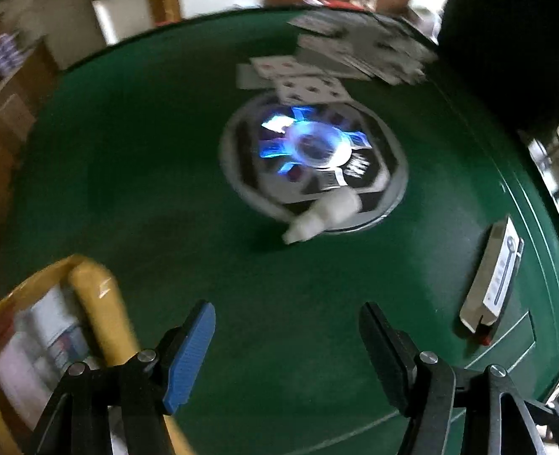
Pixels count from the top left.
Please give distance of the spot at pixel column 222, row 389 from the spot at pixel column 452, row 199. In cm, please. 29.6
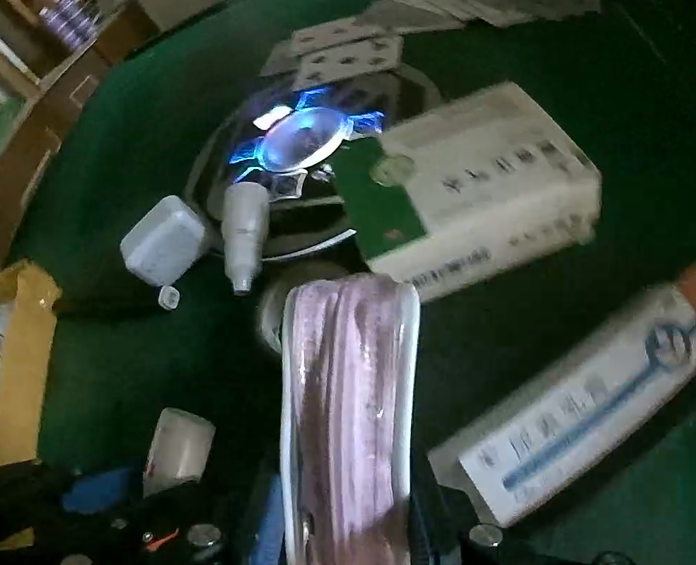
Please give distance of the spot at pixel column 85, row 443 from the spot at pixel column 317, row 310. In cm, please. 22.6
